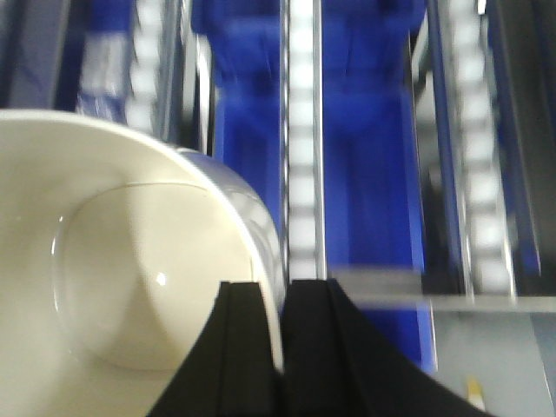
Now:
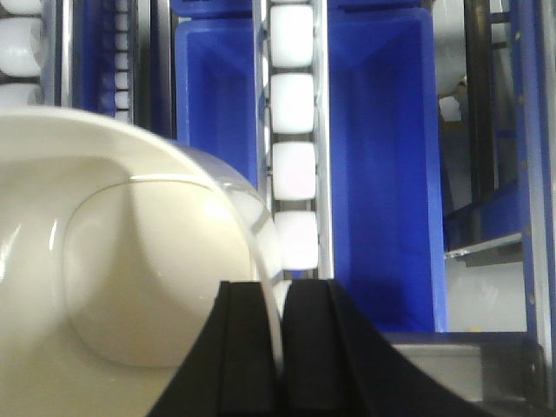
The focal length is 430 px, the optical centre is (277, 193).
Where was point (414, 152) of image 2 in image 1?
[399, 199]
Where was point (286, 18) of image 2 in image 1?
[298, 81]
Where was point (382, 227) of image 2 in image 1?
[377, 265]
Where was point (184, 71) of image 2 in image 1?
[221, 134]
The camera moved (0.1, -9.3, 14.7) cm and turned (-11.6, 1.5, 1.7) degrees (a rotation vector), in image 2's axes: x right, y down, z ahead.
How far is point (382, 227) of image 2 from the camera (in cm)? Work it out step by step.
Match in image 1: (377, 265)
Lens distortion: small
Without the rotation = (377, 265) rotated by (11.6, -1.5, -1.7) degrees = (365, 174)
Parallax in y = 174 − 227 = -53 px
Pixels from centre = 174 − 193 = -19 px
Depth = (focal length × move down − pixels from centre × move ahead) / parallax = (430 × (-9.3) − (-19) × 14.7) / (-53) = (-3999 − (-279.3)) / (-53) = -3719.7 / (-53) = 70.2 cm
